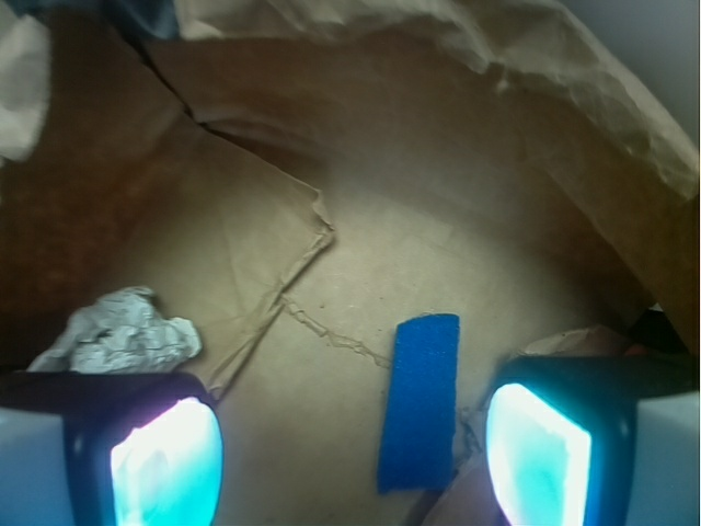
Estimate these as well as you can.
Which object lies further away from the lens, the spot at pixel x=173, y=208 or the spot at pixel x=670, y=164?
Answer:
The spot at pixel x=173, y=208.
Report the depth value at the spot at pixel x=242, y=355.
Answer:
That's 0.166 metres.
Estimate depth: the spot at pixel x=241, y=175.
Answer:
I'd say 0.185 metres.
What depth does the camera see the spot at pixel x=286, y=288 at?
Answer:
That's 0.173 metres.
